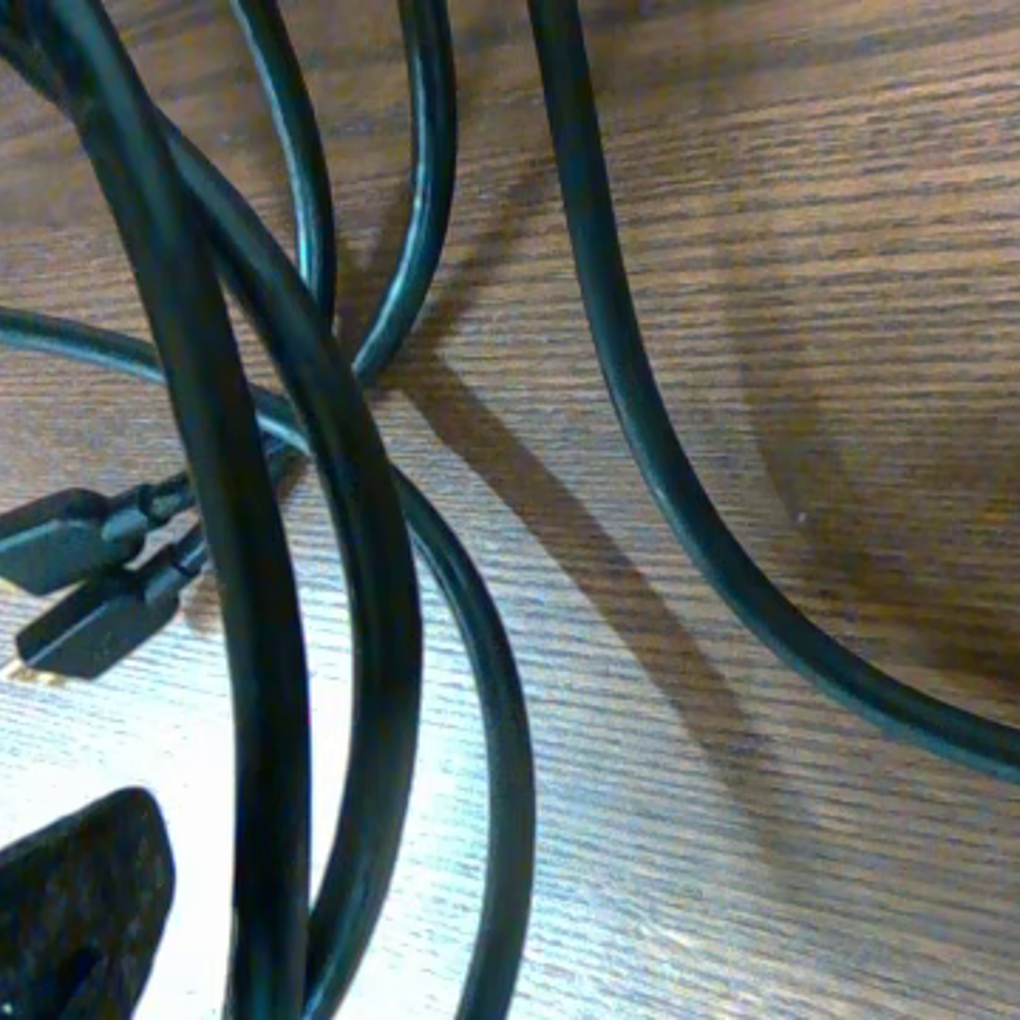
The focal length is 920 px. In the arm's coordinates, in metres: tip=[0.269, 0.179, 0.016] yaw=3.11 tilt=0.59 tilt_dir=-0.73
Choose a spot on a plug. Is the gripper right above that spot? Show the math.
Plug: pixel (77, 534)
Where the gripper would land: (725, 762)
Gap right in the image ≈ -0.103 m
Gap up in the image ≈ 0.027 m
Image right, in the arm's axes = (cos(yaw), sin(yaw)) = (cos(3.11), sin(3.11)) = (-1.000, 0.032)
Image up, in the arm's axes = (-sin(yaw), cos(yaw)) = (-0.032, -1.000)
Move = gap right · image right + gap up · image up = -0.103 · (-1.000, 0.032) + 0.027 · (-0.032, -1.000) = (0.102, -0.030) m
New position = tip + move = (0.269, 0.179) + (0.102, -0.030) = (0.371, 0.149) m
Distance to move = √(0.102² + (-0.030)²) = 0.106 m
Lined up (within 0.02 m)? 0.106 ≥ 0.02, so no
